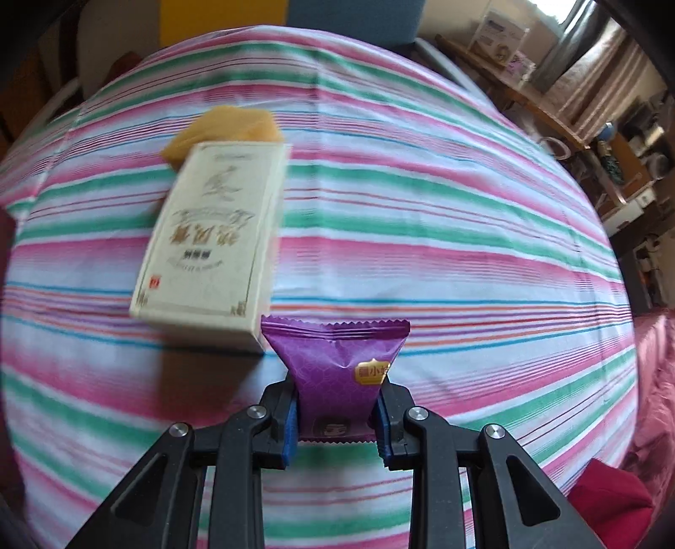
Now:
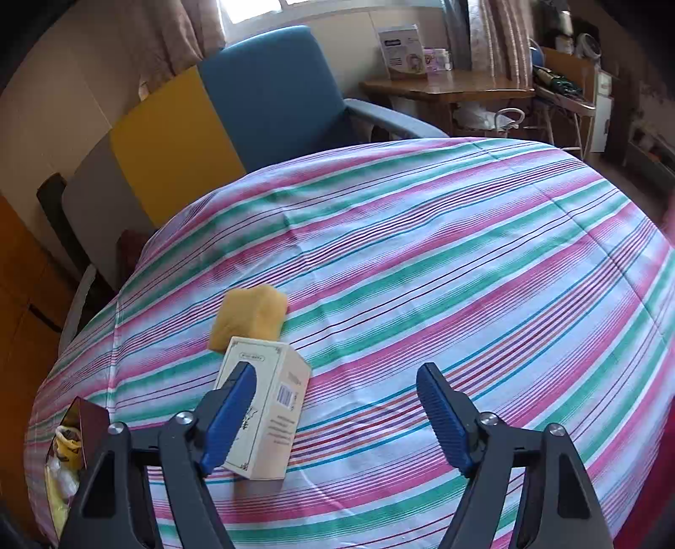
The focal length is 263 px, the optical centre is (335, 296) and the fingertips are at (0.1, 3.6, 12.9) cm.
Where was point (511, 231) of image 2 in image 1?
[529, 220]
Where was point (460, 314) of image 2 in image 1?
[464, 254]
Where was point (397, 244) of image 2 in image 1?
[423, 157]
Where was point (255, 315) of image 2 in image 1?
[239, 132]
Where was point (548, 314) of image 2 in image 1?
[537, 310]
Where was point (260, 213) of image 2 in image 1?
[293, 60]
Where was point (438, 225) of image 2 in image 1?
[469, 167]
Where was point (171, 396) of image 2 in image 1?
[86, 211]
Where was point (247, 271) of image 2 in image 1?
[246, 104]
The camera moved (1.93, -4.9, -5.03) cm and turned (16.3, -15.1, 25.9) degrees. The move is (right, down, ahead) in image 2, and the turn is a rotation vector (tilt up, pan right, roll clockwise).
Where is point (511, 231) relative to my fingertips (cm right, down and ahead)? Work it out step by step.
Same point in image 1: (529, 220)
Lens distortion: significant, but it mostly cancels in the depth
Without the rotation = (529, 220) rotated by (-16.3, 15.1, -25.9) degrees = (584, 183)
Shift in x = 584 - 511 = 73 px
Pixels from centre = 584 - 335 = 249 px
Depth = (focal length · move right - pixels from centre · move ahead) / shift = (263 · 1.93 - 249 · (-5.03)) / 73 = (507.59 - (-1252.47)) / 73 = 1760.06 / 73 = 24.1 cm
Right of the camera ≈ 19.8 cm
Down from the camera ≈ -7.4 cm
Offset = (right, down, depth) - fingertips = (19.8, -7.4, 24.1) - (0.1, 3.6, 12.9) = (19.7, -11.0, 11.2) cm
Between the fingers? no
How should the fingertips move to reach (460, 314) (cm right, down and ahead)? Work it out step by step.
Same point in image 1: (464, 254)
Lens distortion: small
Without the rotation = (464, 254) rotated by (-16.3, 15.1, -25.9) degrees = (535, 250)
Shift in x = 535 - 460 = 75 px
Pixels from centre = 535 - 335 = 200 px
Depth = (focal length · move right - pixels from centre · move ahead) / shift = (263 · 1.93 - 200 · (-5.03)) / 75 = (507.59 - (-1006)) / 75 = 1513.59 / 75 = 20.2 cm
Right of the camera ≈ 10.4 cm
Down from the camera ≈ 1.5 cm
Offset = (right, down, depth) - fingertips = (10.4, 1.5, 20.2) - (0.1, 3.6, 12.9) = (10.3, -2.1, 7.3) cm
Between the fingers? no
